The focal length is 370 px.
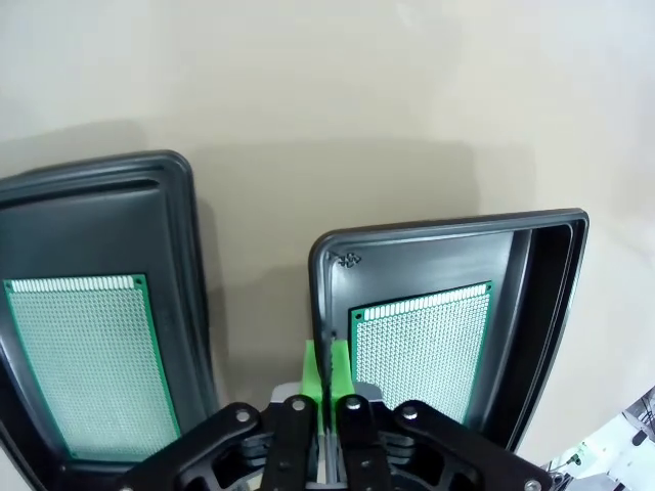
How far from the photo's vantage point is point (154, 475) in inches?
2.83

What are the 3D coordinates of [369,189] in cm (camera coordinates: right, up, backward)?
(2.0, 2.9, -17.1)

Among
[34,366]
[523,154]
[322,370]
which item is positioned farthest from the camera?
[523,154]

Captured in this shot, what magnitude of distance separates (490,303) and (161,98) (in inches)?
7.01

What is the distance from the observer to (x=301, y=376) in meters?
0.19

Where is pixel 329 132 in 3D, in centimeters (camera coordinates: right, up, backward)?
(0.1, 5.3, -15.8)

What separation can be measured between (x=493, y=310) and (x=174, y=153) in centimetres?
16.0

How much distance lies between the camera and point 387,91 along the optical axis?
0.16 metres

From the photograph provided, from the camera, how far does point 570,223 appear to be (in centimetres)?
13.9

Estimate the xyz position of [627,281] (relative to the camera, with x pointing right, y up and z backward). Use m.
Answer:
(0.293, -0.030, -0.273)

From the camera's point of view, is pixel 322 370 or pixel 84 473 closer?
pixel 322 370

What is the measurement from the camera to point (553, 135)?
0.19 metres

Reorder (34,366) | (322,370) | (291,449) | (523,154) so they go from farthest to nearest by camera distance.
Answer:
1. (523,154)
2. (34,366)
3. (322,370)
4. (291,449)

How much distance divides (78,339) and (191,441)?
0.348 feet

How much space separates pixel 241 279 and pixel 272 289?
0.053ft

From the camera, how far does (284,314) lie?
178 millimetres

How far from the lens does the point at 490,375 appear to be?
0.19 metres

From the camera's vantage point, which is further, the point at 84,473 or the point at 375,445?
the point at 84,473

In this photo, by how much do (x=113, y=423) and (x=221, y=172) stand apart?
15.2cm

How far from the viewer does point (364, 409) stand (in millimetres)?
103

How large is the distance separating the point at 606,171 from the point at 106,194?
319 millimetres

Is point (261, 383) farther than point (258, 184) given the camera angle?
Yes

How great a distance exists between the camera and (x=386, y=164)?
6.68 inches
